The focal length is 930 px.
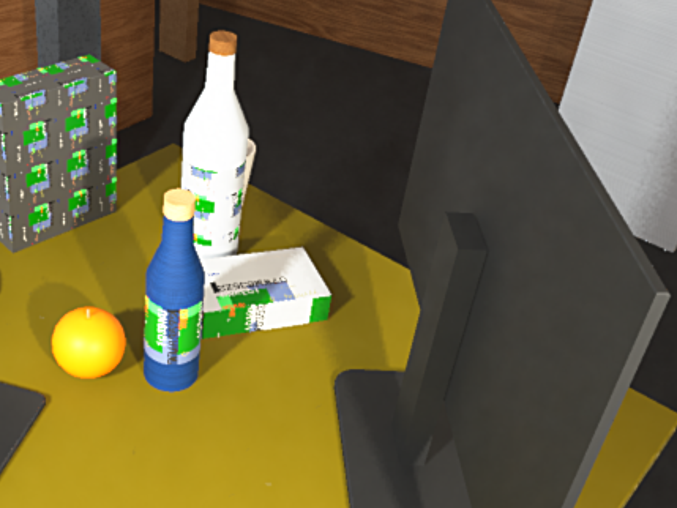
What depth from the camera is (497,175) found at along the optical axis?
78.2cm

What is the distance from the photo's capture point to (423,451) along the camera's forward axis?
0.938m

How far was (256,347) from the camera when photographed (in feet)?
3.502

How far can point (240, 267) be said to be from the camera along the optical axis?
3.668ft

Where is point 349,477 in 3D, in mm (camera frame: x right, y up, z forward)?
(10, -219, 923)

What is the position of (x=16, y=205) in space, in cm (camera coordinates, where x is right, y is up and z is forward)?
(-39.3, 5.9, 110.5)

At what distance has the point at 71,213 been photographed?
1.181 meters

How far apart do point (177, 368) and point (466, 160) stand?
0.368 meters

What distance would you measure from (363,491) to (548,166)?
395 millimetres

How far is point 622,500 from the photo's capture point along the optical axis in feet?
3.177

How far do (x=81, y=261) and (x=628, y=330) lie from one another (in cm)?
77.4

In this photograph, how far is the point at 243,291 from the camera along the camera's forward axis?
108.3cm

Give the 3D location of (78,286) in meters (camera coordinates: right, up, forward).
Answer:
(-0.316, -0.039, 1.107)

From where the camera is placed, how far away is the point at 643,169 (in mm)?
2790

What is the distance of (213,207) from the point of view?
110.9 centimetres
